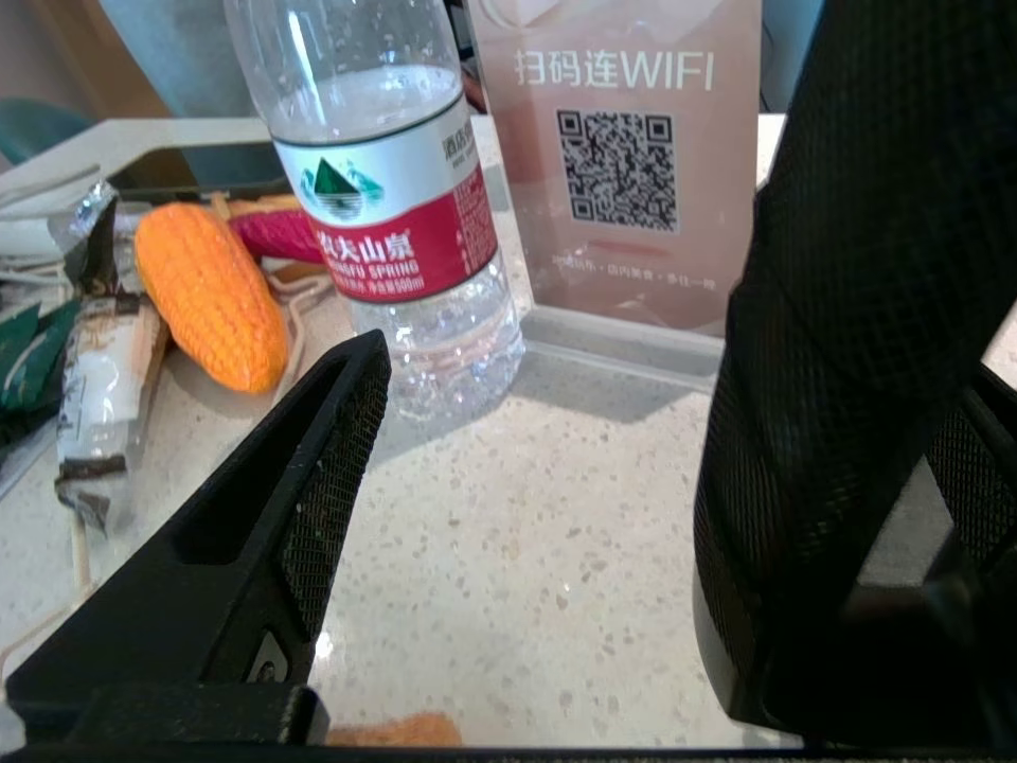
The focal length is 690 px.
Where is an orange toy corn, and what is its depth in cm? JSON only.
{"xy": [200, 273], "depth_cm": 30.9}
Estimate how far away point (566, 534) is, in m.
0.229
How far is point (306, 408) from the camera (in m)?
0.114
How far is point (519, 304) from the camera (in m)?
0.332
